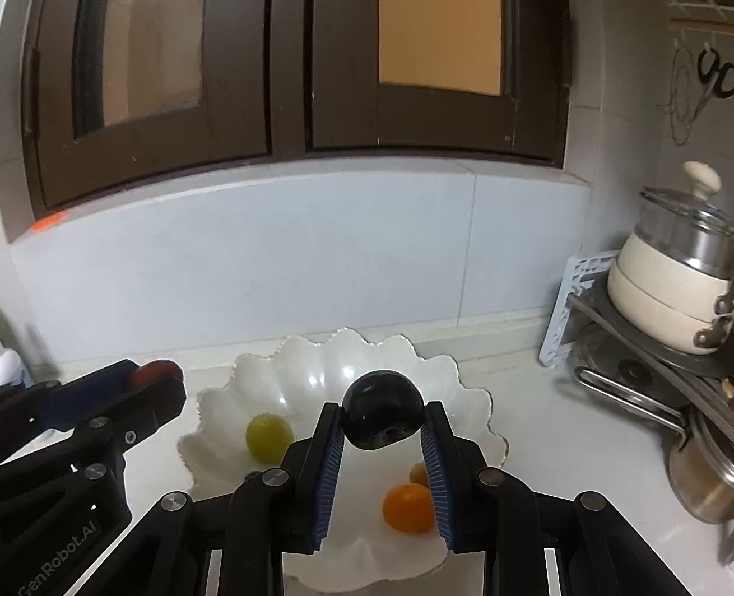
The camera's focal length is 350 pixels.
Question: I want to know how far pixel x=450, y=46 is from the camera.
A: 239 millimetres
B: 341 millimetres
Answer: B: 341 millimetres

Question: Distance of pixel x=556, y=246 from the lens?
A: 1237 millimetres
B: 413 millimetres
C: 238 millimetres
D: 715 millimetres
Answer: B: 413 millimetres

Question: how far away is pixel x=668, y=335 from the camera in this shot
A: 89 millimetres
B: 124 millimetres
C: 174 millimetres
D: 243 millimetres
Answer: D: 243 millimetres

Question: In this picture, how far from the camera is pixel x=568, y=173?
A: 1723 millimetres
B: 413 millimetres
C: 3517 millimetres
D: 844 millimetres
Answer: B: 413 millimetres

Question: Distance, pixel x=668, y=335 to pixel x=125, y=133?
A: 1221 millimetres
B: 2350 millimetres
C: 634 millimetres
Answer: C: 634 millimetres

